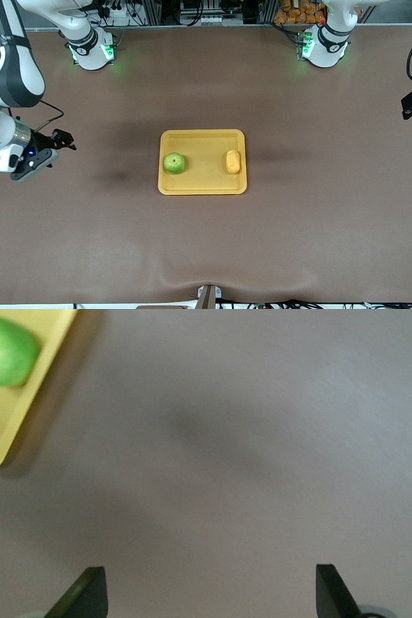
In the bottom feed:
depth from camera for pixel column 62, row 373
42.7 centimetres
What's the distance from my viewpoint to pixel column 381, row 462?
35.4 centimetres
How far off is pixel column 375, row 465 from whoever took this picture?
35.6 centimetres
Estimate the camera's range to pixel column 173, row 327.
38.6 centimetres
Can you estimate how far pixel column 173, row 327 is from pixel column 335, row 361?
17.8 centimetres
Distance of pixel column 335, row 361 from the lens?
35.0 centimetres
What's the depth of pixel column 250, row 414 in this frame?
38.0 centimetres
